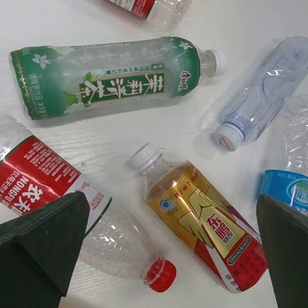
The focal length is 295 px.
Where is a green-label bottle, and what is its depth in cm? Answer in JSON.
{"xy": [113, 78], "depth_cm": 27.1}
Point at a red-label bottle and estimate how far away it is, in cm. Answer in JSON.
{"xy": [41, 180], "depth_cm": 23.9}
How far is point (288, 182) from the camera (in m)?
0.347
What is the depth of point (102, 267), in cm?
26.7
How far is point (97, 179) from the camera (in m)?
0.317
